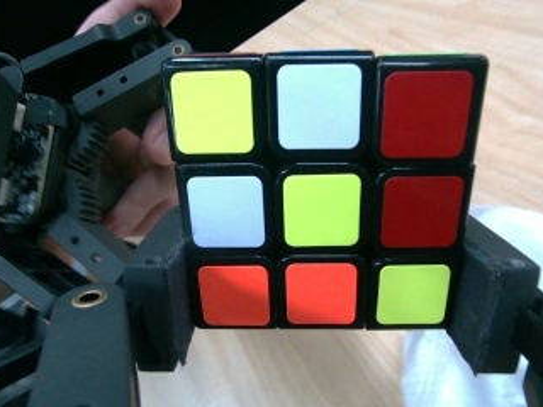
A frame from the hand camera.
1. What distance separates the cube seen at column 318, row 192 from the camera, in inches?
2.9in.
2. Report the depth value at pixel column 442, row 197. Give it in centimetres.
7.3cm.
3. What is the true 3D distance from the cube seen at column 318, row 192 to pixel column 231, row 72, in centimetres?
2.8cm.
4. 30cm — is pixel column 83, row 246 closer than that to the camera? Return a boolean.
True
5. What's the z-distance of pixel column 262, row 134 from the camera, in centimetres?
7.1cm.
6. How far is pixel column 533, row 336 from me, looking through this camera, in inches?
2.5in.
